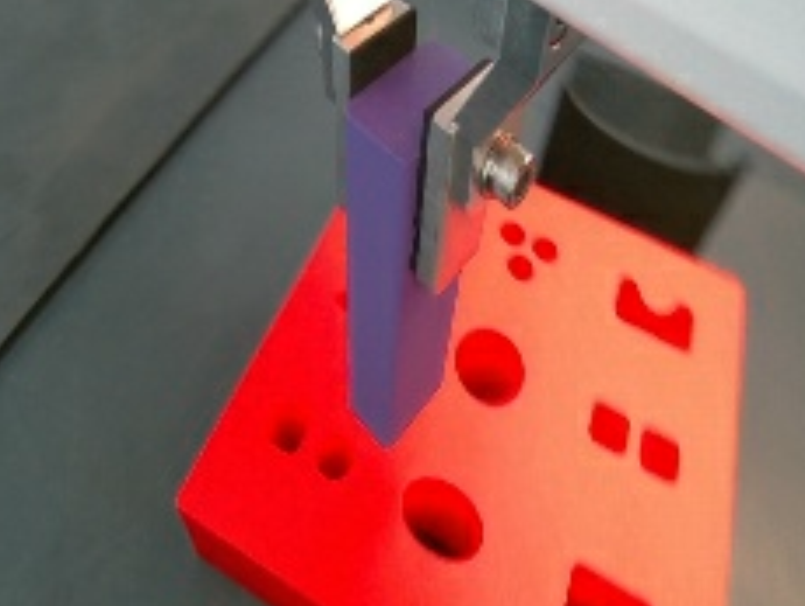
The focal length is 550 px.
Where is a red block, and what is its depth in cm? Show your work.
Pixel: (537, 565)
Edges: (200, 458), (734, 493)
Size in the image = sqrt((734 - 200)**2 + (493 - 458)**2) = 535 px
Physical size ~ 25.0 cm
Depth = focal length * physical size / size in the image = 550 * 25.0 / 535 = 25.7 cm
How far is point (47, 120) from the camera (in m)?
0.34
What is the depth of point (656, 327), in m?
0.31
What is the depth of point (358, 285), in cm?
15.6
